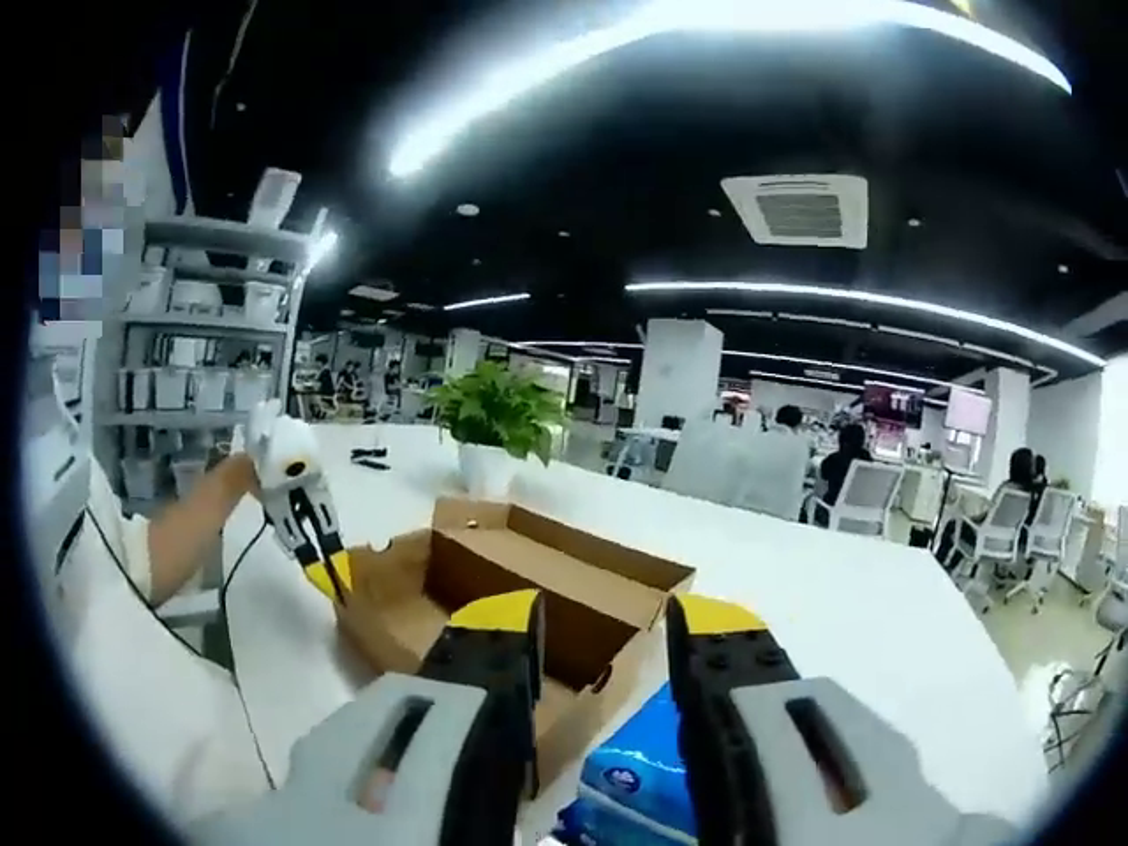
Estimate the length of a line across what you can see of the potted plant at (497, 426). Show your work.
True size ≈ 26.6 cm
Edge pixels: (459, 447), (554, 396)
Size in pixels = √((554 - 459)² + (447 - 396)²) = 108 px
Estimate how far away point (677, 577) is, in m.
0.42
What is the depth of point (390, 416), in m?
5.01
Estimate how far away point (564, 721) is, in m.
0.18
